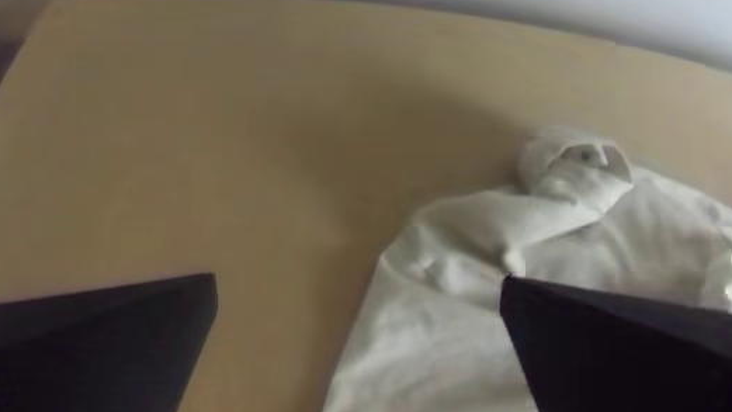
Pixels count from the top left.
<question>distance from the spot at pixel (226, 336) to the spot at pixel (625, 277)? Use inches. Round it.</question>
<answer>About 11 inches.</answer>
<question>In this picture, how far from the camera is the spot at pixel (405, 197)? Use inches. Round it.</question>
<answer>About 14 inches.</answer>
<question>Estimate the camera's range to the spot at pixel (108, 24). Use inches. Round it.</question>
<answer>About 16 inches.</answer>
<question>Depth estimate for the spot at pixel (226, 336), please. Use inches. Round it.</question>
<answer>About 11 inches.</answer>
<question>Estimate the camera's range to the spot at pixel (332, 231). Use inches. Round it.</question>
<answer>About 13 inches.</answer>
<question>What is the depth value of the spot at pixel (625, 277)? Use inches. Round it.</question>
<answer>About 12 inches.</answer>
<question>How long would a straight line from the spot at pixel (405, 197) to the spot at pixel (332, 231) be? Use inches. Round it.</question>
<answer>About 2 inches.</answer>
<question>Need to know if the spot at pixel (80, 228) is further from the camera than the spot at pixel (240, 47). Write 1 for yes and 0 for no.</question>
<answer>0</answer>
